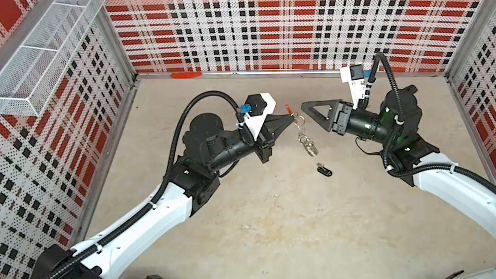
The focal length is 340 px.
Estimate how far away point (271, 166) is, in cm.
99.8
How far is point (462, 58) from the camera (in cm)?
119.1
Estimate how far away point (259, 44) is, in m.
1.217
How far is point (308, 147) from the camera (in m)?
0.739
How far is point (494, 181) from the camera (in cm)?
101.6
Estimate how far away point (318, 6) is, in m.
1.092
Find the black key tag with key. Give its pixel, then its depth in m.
(322, 168), 0.989 m
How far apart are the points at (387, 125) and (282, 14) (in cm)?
61.1
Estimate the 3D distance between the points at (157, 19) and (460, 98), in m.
1.098
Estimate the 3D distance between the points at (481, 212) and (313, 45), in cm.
83.7
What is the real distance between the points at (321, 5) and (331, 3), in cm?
3.3
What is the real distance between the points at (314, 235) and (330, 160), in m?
0.236
